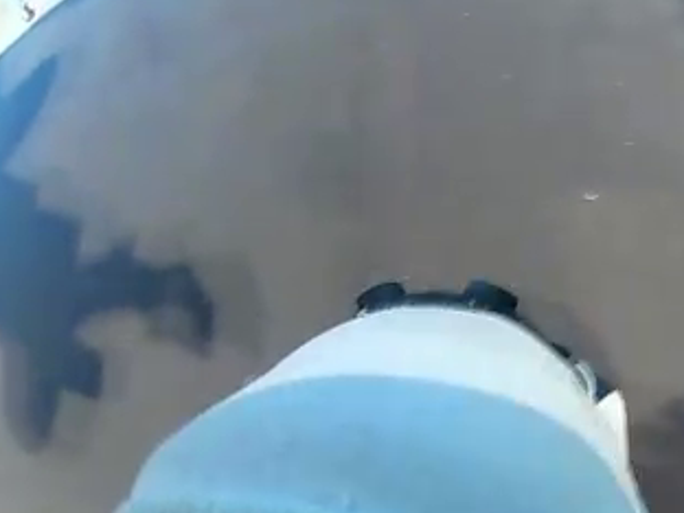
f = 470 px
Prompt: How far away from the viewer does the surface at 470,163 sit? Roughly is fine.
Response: I'd say 15 centimetres.

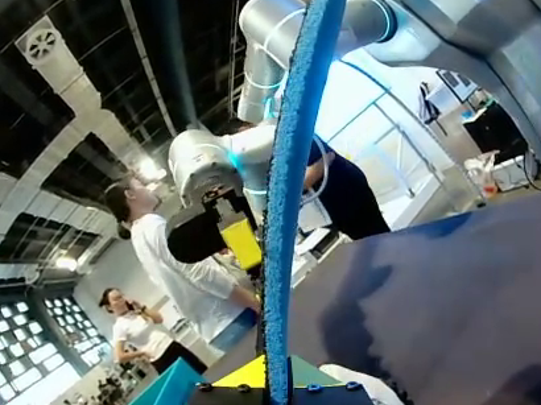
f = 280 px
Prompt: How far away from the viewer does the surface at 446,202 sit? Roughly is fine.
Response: I'd say 245 centimetres.

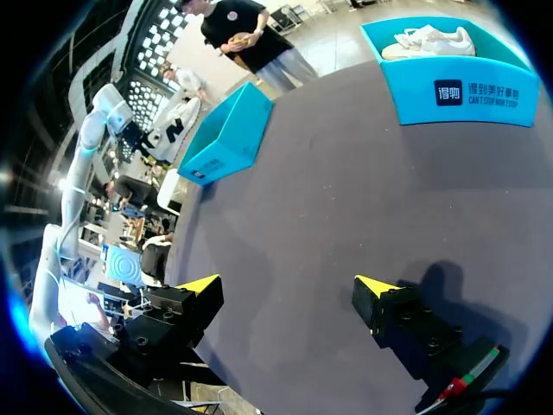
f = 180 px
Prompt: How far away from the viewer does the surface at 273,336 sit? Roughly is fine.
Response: I'd say 29 centimetres.

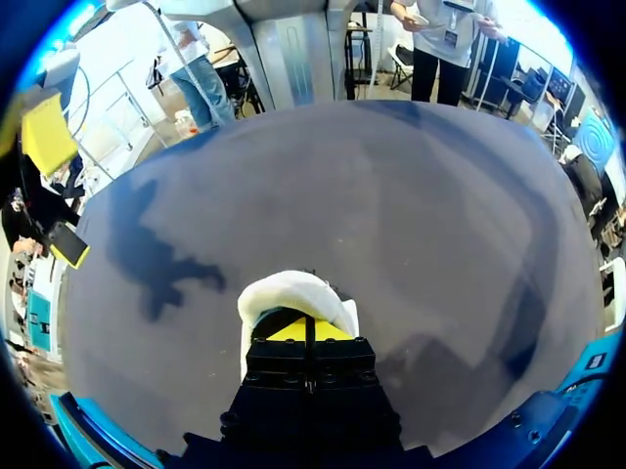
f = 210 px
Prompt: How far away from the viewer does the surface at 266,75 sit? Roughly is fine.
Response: I'd say 53 centimetres.

